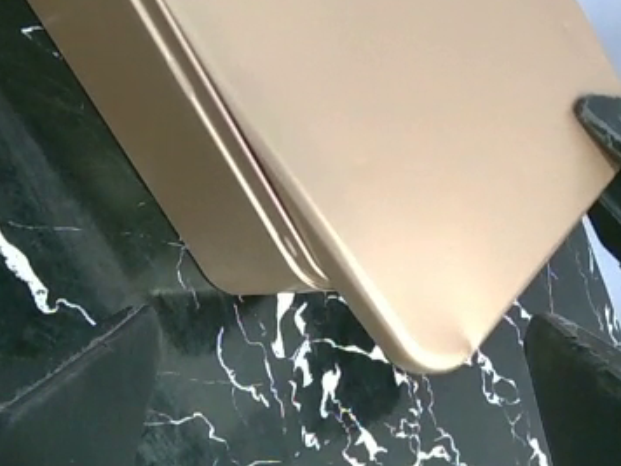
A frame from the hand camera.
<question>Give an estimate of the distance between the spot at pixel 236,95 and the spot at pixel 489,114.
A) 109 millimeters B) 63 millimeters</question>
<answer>A</answer>
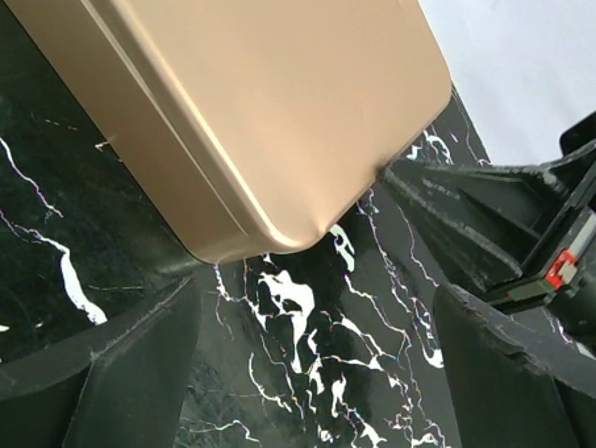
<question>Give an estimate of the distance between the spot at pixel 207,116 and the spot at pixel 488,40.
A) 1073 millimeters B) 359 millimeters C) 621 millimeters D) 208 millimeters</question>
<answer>B</answer>
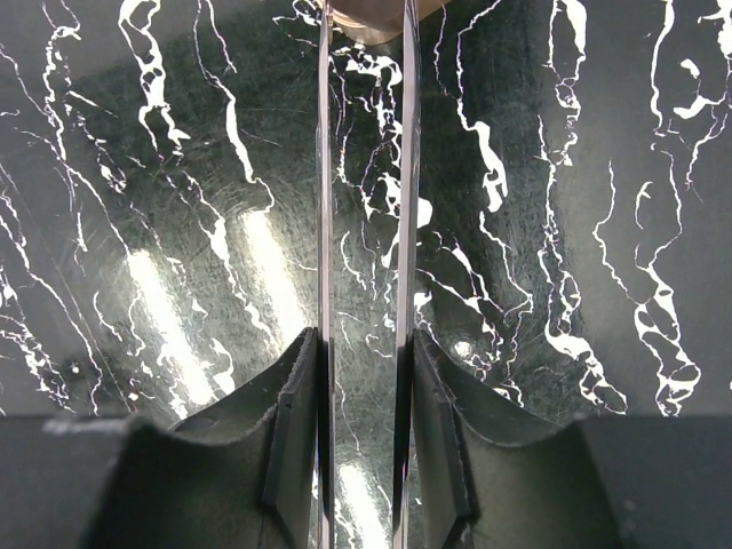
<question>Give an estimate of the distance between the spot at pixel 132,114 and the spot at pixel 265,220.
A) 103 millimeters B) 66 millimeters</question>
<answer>A</answer>
